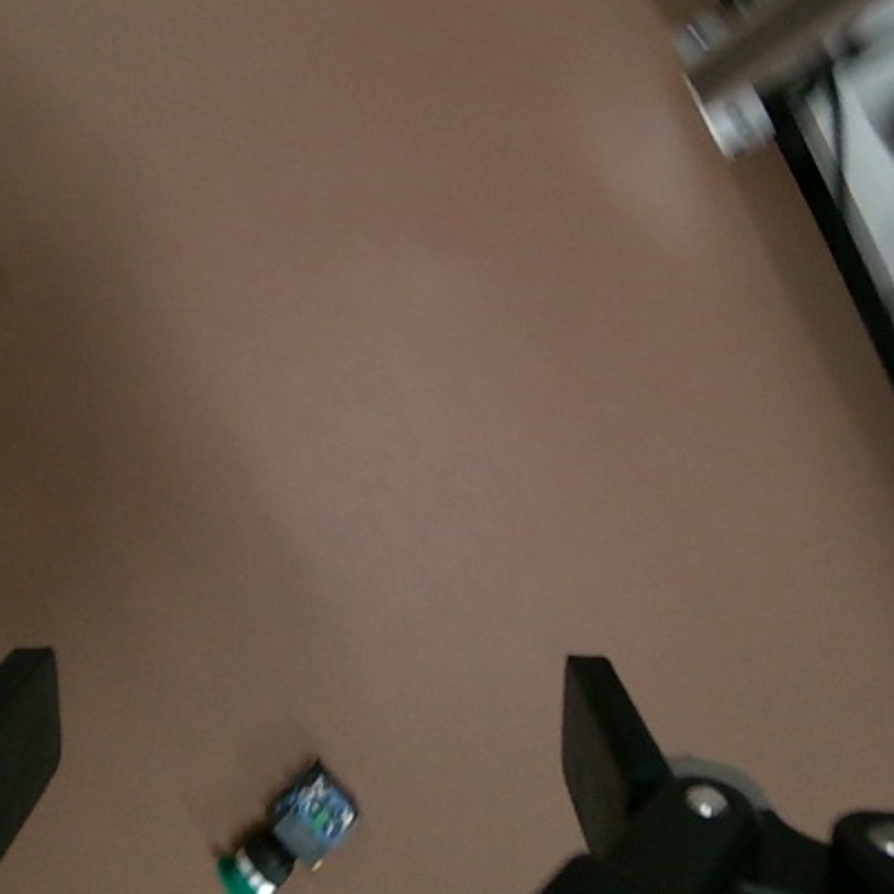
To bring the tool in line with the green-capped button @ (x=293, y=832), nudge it left.
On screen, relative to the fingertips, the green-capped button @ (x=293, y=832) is lower.
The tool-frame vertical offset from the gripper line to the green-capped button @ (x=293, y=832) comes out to 23 cm down.
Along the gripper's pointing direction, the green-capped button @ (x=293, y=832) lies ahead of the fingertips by 28 cm.
